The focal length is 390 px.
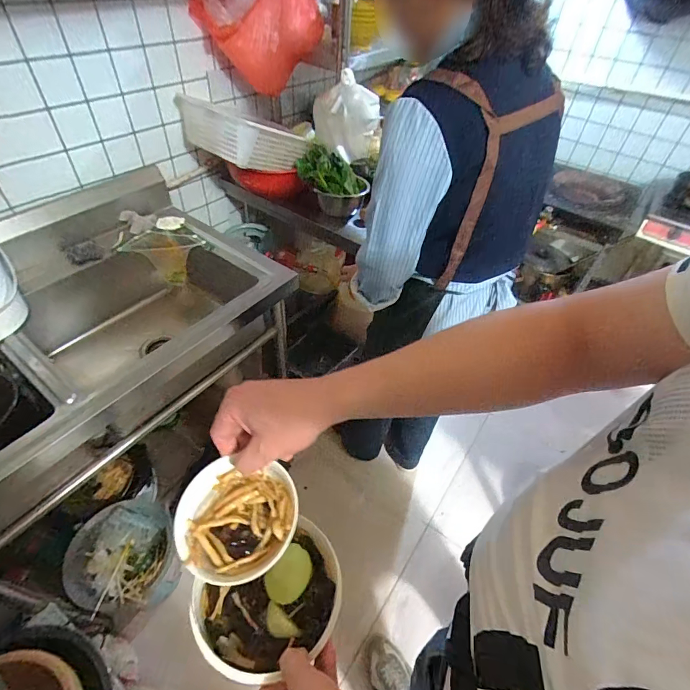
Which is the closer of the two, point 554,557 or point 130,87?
point 554,557

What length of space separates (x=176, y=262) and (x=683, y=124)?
2.241 metres

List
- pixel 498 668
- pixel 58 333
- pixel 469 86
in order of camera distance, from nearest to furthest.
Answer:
pixel 498 668 → pixel 469 86 → pixel 58 333

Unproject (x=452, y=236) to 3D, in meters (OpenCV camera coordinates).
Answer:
(0.209, -0.211, 0.763)

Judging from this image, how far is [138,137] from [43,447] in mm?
897

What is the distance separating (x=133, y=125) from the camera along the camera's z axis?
3.697ft

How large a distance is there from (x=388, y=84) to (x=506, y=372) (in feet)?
6.528

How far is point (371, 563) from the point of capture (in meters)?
1.395

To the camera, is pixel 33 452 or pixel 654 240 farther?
pixel 654 240

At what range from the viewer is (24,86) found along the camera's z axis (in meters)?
0.902

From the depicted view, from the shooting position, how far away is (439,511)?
4.972 ft

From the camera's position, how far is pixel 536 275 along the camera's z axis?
2.203 meters

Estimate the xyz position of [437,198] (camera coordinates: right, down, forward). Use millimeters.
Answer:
(156, -246, 659)

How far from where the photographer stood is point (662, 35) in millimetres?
1613

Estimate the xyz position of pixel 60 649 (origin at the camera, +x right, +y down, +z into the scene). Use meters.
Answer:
(-0.542, 0.581, 0.747)

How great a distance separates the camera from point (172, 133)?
1.222 meters

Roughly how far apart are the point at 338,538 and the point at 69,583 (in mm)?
805

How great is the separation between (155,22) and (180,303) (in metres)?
0.756

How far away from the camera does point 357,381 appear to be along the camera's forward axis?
370mm

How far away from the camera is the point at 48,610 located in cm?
86.8

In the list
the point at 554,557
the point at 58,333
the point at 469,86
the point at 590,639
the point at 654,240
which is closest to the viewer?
the point at 590,639

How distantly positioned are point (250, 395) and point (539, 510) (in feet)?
0.905

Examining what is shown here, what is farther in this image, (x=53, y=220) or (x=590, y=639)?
(x=53, y=220)
